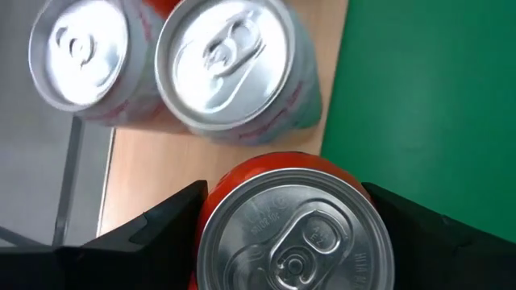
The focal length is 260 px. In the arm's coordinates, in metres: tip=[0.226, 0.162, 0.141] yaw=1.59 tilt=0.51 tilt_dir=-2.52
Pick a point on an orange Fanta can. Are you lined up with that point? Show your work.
Orange Fanta can: pixel (294, 234)
Spot straight below the gripper: (284, 192)
Gap right in the image ≈ 0.011 m
Gap up in the image ≈ -0.008 m
Image right, in the arm's axes = (cos(yaw), sin(yaw)) = (cos(1.59), sin(1.59)) = (-0.019, 1.000)
Image up, in the arm's axes = (-sin(yaw), cos(yaw)) = (-1.000, -0.019)
Move = gap right * image right + gap up * image up = 0.011 * (-0.019, 1.000) + (-0.008) * (-1.000, -0.019) = (0.008, 0.011) m
Target = tip + move = (0.226, 0.162) + (0.008, 0.011) = (0.234, 0.173) m
Length of the move = sqrt(0.008^2 + 0.011^2) = 0.014 m
Lined up (within 0.02 m)? 0.014 < 0.02, so yes
